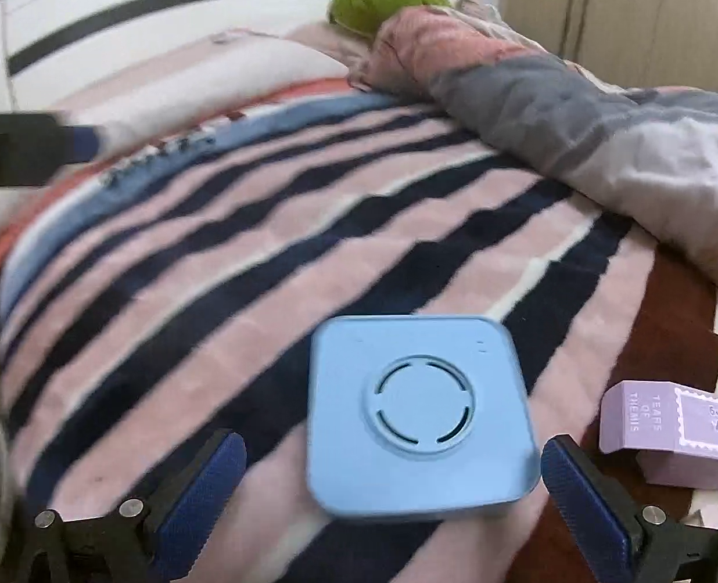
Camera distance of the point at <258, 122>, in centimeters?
40.5 centimeters
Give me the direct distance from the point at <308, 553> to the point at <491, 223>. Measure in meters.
0.229 meters
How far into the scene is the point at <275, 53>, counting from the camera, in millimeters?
479 millimeters
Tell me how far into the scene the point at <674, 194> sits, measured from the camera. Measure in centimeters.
20.1 centimeters
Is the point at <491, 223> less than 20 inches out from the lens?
yes
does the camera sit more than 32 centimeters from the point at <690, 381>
no
